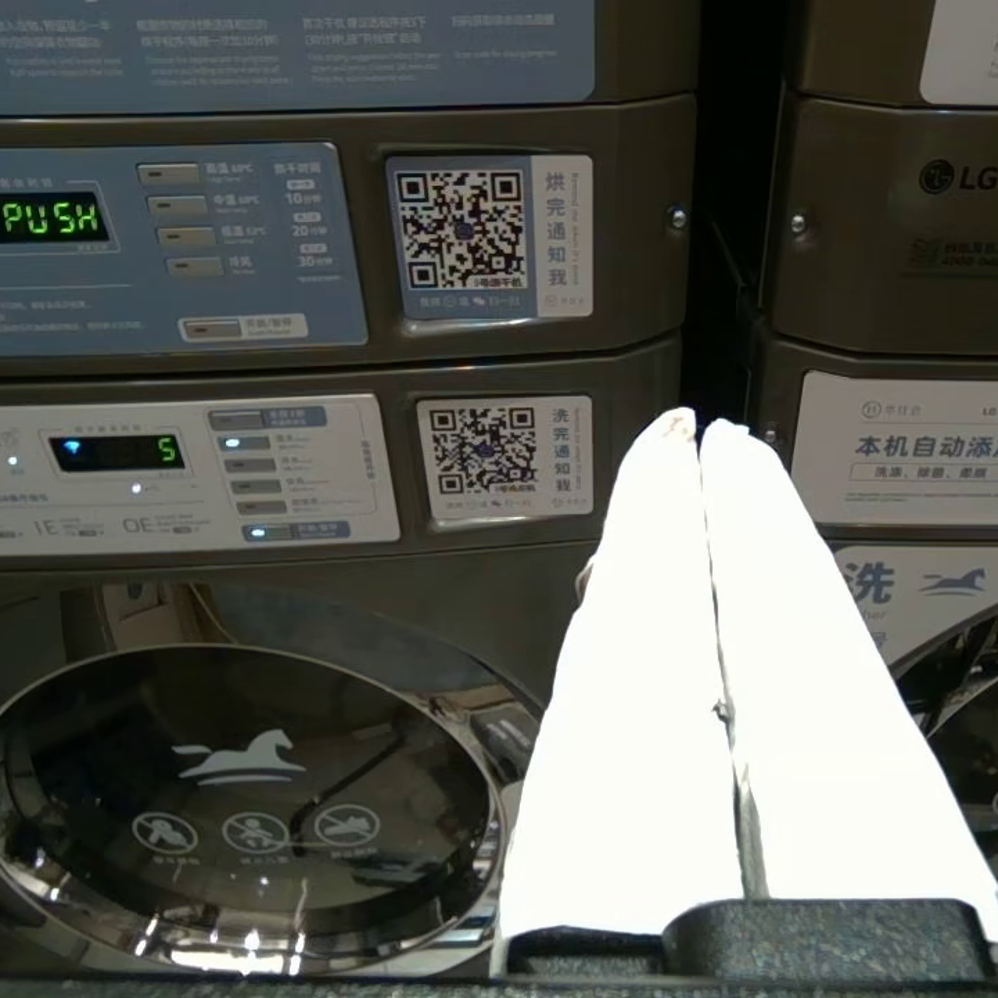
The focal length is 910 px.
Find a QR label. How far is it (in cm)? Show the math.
Location: (506, 445)
Edges: (424, 461), (590, 456)
Size in the image = √((590 − 424)² + (461 − 456)²) = 166 px
True size ≈ 10.0 cm
Depth = focal length × true size ÷ size in the image = 910 × 10.0 ÷ 166 = 54.8 cm
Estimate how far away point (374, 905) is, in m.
0.85
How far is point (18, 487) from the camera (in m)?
0.53
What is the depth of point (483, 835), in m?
0.79
